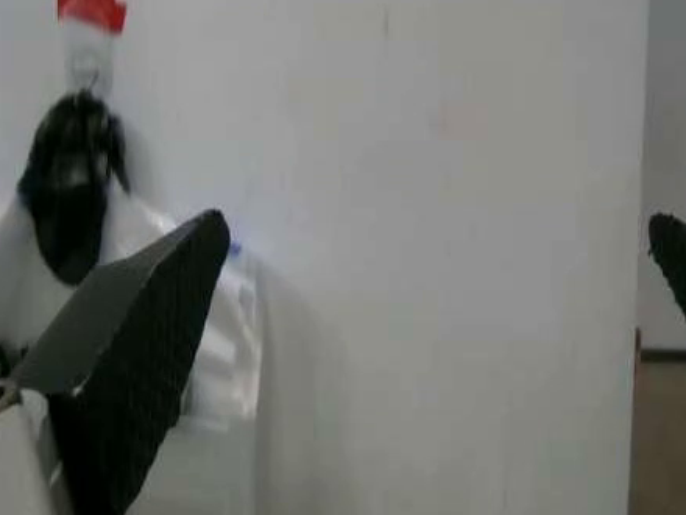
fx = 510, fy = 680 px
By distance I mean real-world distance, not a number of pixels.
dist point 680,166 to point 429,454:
705 millimetres
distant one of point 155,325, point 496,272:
point 496,272
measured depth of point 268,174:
456 millimetres
